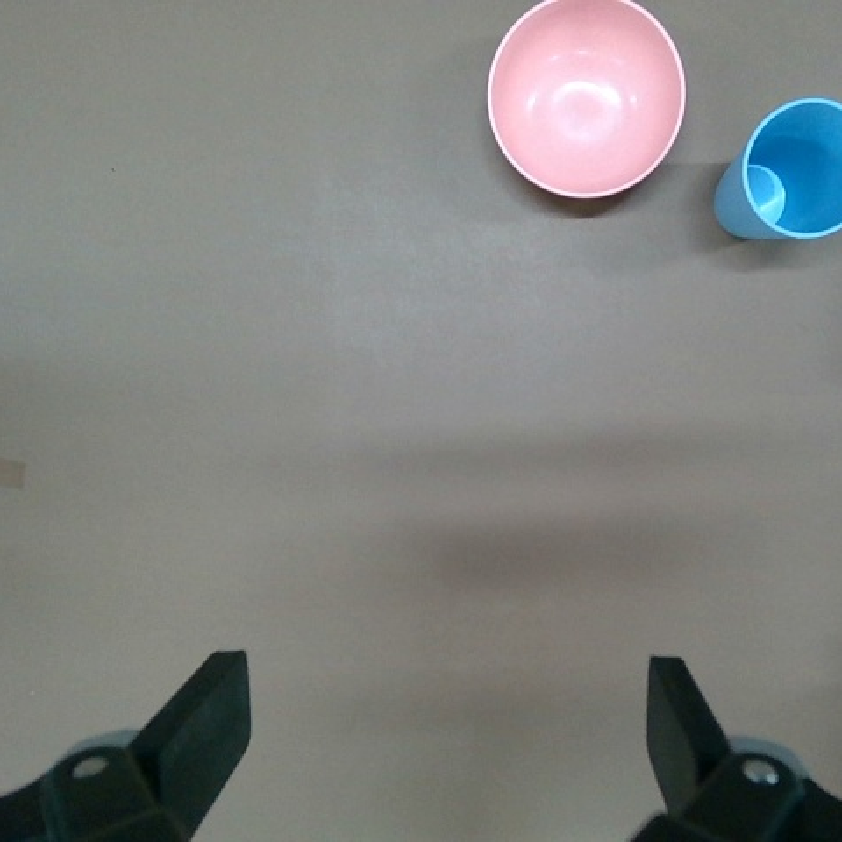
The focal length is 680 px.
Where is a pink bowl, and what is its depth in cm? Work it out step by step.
Pixel: (586, 86)
Edge pixels: (488, 99), (685, 99)
Span in the image = 685 - 488 = 197 px
Real span ≈ 13.5 cm
Depth = focal length × real span / span in the image = 680 × 13.5 / 197 = 46.6 cm
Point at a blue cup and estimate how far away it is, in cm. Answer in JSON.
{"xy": [800, 183], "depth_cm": 49.3}
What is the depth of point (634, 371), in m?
0.54
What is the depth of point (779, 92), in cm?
51.2
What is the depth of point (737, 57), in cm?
50.9
